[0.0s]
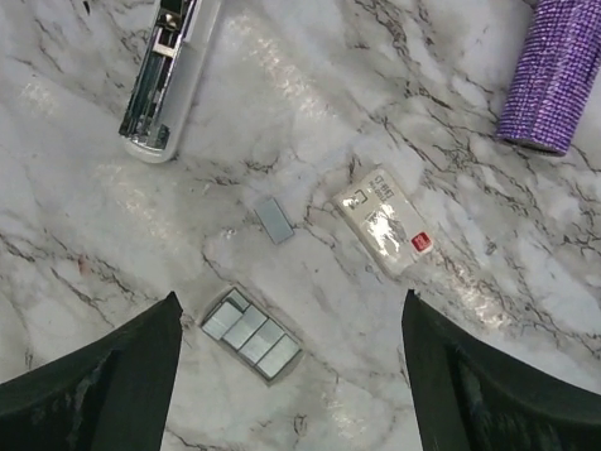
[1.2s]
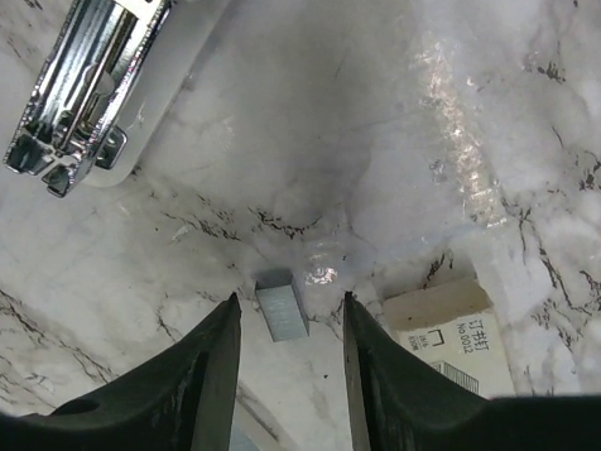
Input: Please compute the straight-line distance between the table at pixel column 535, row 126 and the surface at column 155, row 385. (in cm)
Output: 11.4
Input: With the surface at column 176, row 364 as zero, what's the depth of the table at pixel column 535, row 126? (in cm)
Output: 3.9
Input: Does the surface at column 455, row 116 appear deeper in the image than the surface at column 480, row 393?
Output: Nope
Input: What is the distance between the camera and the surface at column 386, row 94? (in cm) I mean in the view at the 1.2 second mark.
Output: 13.1
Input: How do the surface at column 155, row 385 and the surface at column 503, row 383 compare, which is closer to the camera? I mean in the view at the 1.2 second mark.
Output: surface at column 155, row 385
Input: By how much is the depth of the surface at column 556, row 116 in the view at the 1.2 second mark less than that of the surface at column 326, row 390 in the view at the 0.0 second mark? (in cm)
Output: 15.8
